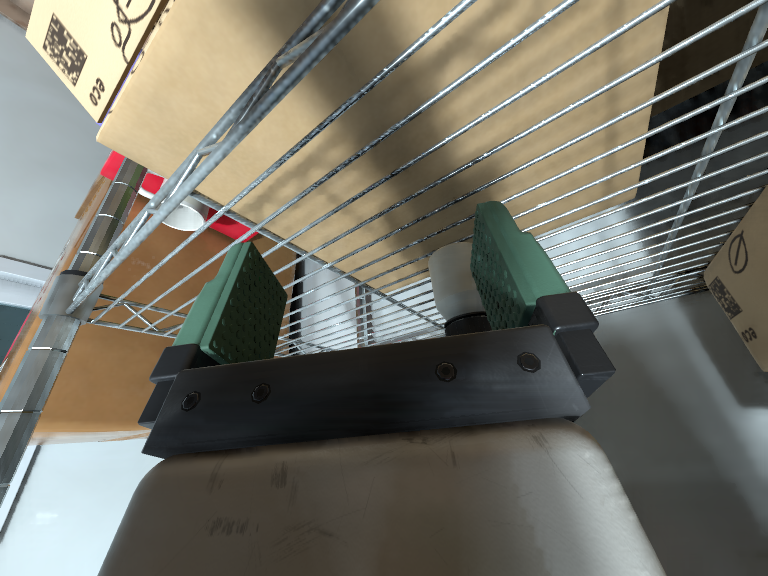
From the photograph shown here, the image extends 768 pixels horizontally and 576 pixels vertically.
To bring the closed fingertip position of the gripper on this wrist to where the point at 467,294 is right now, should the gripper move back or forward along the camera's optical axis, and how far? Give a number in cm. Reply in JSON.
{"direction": "forward", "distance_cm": 5.9}

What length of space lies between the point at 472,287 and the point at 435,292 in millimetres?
29

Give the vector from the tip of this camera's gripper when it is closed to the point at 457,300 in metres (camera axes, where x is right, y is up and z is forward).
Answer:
(0.057, -0.024, 0.061)

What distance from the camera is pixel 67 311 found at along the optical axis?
10.18 inches

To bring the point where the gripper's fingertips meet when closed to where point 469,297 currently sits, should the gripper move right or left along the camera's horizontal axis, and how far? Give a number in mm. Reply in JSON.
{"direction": "right", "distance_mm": 65}

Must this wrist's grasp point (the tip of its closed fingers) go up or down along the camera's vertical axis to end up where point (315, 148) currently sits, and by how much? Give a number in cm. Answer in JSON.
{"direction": "up", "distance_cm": 11.9}

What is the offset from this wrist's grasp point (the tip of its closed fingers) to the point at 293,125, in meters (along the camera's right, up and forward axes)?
(-0.073, 0.129, 0.117)

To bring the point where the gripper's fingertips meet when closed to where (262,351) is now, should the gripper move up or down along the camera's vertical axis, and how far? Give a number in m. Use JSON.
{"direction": "down", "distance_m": 0.042}

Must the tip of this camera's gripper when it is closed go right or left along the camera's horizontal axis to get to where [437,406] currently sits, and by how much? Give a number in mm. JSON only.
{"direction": "right", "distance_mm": 18}

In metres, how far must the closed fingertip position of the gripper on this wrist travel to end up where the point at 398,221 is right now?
0.25

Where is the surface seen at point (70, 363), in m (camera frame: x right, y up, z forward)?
(-0.482, -0.116, 0.429)

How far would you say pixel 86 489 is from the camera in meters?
0.74

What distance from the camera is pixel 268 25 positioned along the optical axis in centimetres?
18.7

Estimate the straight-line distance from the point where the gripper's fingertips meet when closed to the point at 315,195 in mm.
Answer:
223

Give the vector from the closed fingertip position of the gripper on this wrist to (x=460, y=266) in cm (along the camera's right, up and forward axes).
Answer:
(6.1, 0.0, 6.8)

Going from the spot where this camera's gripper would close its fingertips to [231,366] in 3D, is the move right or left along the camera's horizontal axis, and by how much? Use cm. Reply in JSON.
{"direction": "left", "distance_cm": 3.2}

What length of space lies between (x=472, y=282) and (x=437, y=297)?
27 mm

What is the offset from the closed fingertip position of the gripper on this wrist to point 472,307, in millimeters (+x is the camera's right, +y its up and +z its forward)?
(67, -28, 59)

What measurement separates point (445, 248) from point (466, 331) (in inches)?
2.53

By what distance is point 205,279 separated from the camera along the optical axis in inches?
25.21
